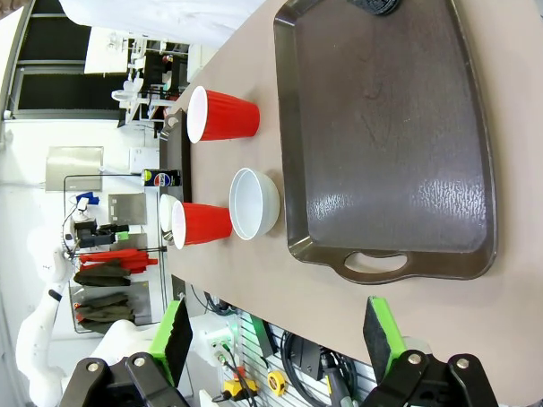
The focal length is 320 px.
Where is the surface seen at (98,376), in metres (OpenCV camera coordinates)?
(-0.059, 0.058, 0.088)

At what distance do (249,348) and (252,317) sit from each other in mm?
129

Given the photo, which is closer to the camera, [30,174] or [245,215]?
[245,215]

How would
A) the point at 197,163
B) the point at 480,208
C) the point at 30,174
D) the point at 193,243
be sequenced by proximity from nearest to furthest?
the point at 480,208 < the point at 193,243 < the point at 197,163 < the point at 30,174

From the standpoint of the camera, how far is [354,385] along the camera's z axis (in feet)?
1.79

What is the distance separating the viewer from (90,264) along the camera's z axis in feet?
11.73

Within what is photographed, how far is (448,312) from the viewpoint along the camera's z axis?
0.27 m

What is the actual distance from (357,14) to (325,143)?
173 mm

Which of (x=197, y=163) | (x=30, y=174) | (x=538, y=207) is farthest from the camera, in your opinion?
(x=30, y=174)

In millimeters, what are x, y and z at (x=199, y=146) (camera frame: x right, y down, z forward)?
(-188, -149, 827)

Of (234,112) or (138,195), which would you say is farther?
(138,195)

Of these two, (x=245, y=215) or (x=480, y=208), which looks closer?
(x=480, y=208)

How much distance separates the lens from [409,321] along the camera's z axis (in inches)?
11.99

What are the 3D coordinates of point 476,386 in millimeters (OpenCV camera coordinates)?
(69, 60, 81)

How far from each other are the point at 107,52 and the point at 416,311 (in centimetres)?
343.2

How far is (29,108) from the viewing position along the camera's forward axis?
3.24 m

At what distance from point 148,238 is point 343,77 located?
4091 mm

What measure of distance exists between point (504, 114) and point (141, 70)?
9.924ft

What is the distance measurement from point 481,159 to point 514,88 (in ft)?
0.23

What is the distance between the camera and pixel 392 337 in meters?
0.11

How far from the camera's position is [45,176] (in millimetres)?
3359

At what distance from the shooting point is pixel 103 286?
3.56 metres

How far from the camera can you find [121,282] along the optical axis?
3.70 metres
